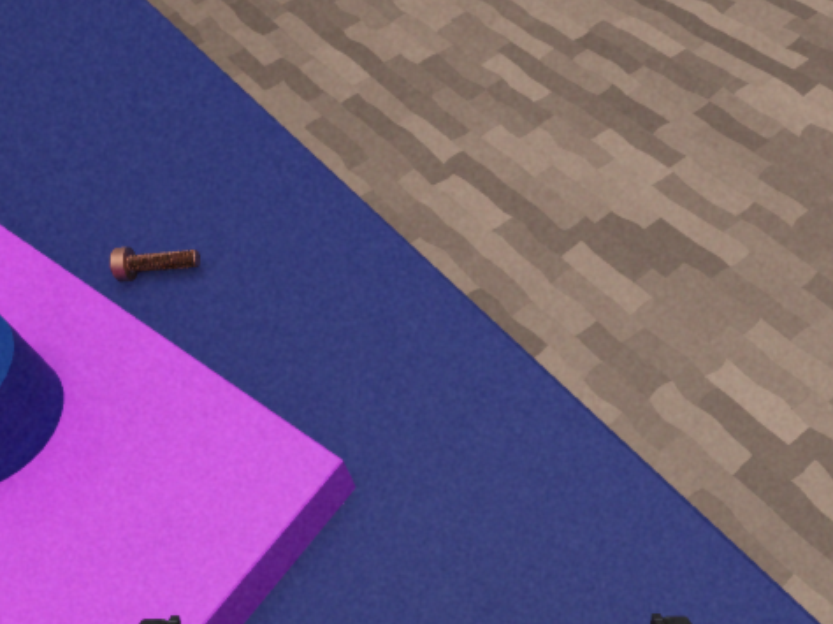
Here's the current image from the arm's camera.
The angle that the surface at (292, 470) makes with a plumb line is 90 deg.
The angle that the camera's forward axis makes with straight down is 36 deg.
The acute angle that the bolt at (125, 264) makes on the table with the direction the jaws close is 2 deg.
